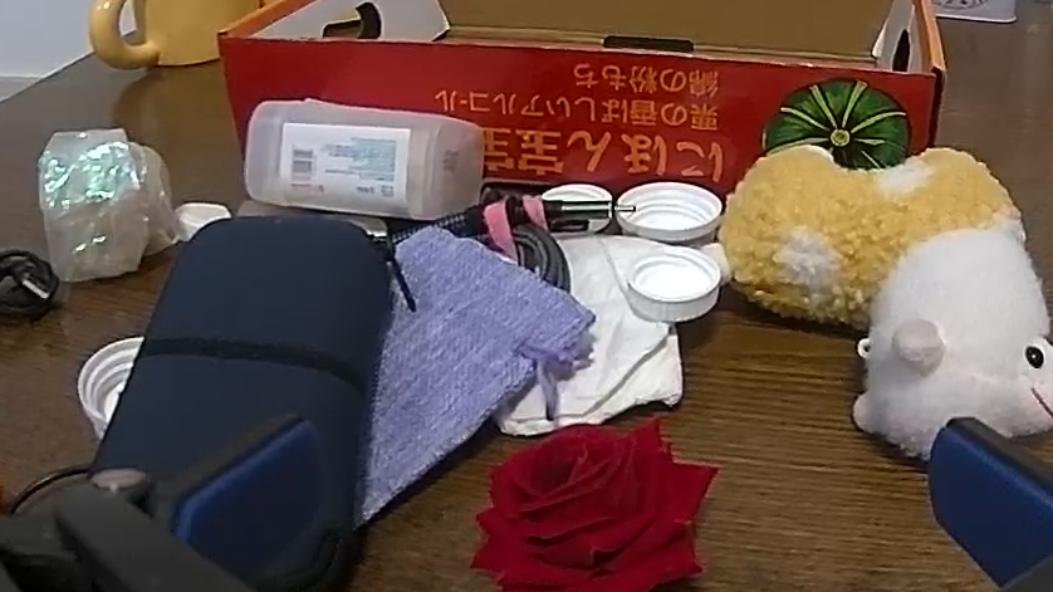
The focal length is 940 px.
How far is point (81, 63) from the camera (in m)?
0.630
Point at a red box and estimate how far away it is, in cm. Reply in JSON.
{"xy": [578, 102], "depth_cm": 38.3}
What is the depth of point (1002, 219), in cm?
28.2
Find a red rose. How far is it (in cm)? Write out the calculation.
Location: (591, 523)
Opposite edges: (481, 531), (703, 508)
Size in pixels = sqrt((703 - 481)**2 + (531 - 508)**2) = 223 px
Physical size ~ 5.3 cm
Depth = focal length * physical size / size in pixels = 940 * 5.3 / 223 = 22.3 cm
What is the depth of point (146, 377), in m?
0.232
